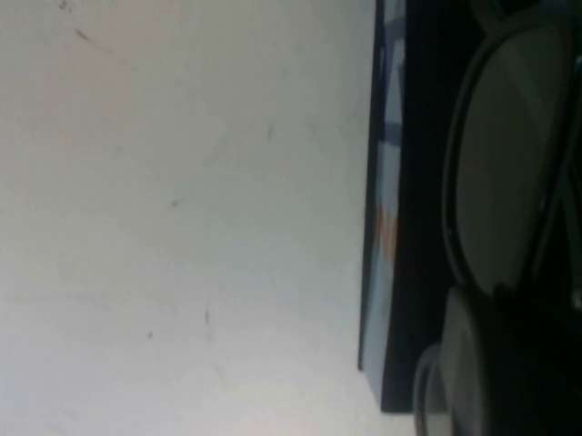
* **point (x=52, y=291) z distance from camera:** 0.213m
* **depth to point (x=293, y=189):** 0.218m
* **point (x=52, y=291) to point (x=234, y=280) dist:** 0.070m
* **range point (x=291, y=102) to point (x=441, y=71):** 0.058m
